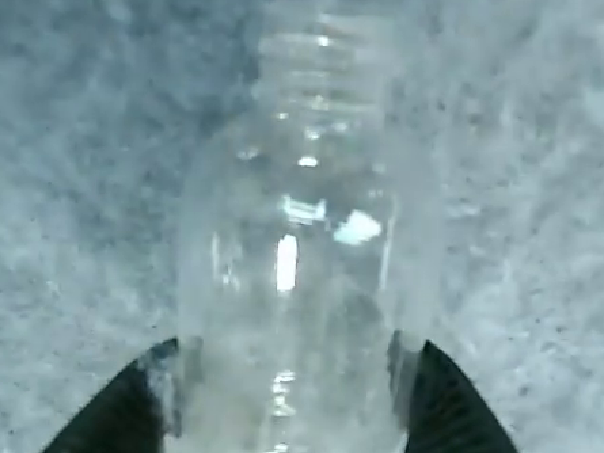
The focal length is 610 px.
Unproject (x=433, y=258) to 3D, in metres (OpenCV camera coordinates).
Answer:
(0.026, 0.006, 0.118)

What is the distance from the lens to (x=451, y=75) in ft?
0.352

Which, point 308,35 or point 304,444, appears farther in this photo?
point 304,444

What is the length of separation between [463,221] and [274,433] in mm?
60

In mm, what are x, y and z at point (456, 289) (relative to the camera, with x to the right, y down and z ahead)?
(32, 13, 124)

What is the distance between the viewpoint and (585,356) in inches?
5.12

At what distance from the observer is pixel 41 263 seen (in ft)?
0.427

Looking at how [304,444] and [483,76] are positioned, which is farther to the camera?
[304,444]

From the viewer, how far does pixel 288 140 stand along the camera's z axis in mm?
108

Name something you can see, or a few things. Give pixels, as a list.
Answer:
- uncapped bottle (304, 228)

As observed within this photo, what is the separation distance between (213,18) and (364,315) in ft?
0.203

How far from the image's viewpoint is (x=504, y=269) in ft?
0.402

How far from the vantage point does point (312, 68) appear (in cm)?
10.2

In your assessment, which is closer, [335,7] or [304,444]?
[335,7]

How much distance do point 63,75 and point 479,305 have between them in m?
0.092

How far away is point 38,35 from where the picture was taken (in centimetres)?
11.0

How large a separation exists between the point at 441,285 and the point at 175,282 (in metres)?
0.054

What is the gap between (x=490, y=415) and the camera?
0.323 ft
